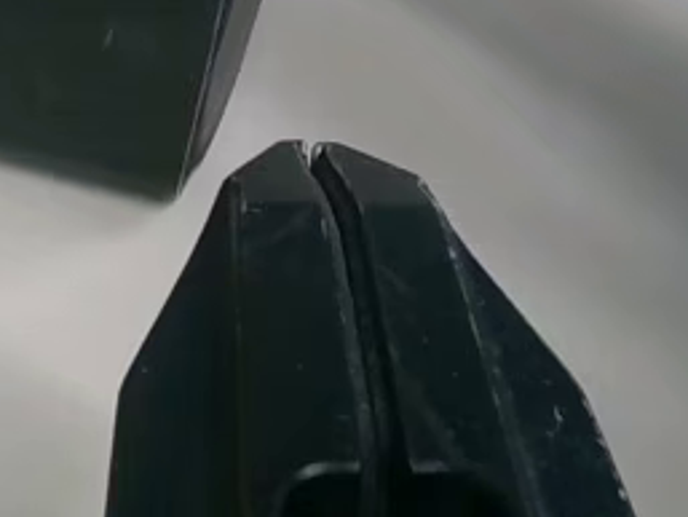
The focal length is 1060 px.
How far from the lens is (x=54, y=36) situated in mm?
182

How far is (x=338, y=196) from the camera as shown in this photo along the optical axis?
82 millimetres

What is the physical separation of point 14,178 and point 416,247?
0.15m

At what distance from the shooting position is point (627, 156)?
270 millimetres

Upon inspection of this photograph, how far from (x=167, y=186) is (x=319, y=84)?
0.06m

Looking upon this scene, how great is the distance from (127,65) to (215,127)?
0.05 meters

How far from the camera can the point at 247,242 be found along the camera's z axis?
0.07 meters

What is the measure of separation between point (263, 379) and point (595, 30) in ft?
0.85

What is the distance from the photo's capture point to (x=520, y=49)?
0.938 ft

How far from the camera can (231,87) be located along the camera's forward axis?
236 millimetres

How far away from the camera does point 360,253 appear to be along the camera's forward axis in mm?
75

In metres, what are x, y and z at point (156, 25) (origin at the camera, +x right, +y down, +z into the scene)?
(-0.033, -0.040, 0.179)

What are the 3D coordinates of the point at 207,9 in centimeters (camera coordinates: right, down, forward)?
(-2.3, -4.3, 17.7)

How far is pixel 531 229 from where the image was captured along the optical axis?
0.24 m

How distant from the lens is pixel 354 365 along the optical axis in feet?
0.22

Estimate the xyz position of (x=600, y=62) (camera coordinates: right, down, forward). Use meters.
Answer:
(0.069, -0.054, 0.293)
